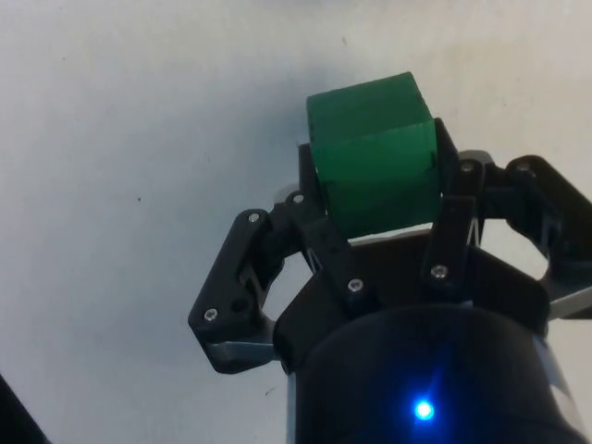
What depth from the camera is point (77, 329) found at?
0.455 meters

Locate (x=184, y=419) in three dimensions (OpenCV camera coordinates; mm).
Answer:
(-106, 174, 527)

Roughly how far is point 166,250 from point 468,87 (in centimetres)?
23.0

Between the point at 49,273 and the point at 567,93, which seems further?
the point at 49,273

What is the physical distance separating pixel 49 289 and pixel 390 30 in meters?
0.308

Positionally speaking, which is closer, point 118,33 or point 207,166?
point 118,33

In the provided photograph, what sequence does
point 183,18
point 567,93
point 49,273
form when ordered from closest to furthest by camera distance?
point 183,18 → point 567,93 → point 49,273

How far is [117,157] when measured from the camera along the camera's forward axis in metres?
0.361

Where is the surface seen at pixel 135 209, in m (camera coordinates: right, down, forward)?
(-0.111, -0.015, 0.385)

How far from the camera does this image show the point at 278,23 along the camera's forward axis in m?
0.311

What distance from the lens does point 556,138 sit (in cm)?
35.4

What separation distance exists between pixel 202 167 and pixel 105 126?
0.207ft

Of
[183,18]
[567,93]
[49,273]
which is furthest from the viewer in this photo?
[49,273]

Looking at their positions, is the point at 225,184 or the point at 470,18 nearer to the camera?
the point at 470,18

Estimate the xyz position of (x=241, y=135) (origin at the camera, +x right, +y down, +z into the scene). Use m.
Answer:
(-0.035, -0.061, 0.352)

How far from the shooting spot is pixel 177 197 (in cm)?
38.0

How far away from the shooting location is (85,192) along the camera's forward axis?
14.85 inches

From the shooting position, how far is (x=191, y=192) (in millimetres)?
377

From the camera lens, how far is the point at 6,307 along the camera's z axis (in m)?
0.440

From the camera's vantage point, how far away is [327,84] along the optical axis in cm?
33.2

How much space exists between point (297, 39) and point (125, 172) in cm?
14.1

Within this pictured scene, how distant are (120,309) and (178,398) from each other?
0.115 meters

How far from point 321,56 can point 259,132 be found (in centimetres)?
6.1
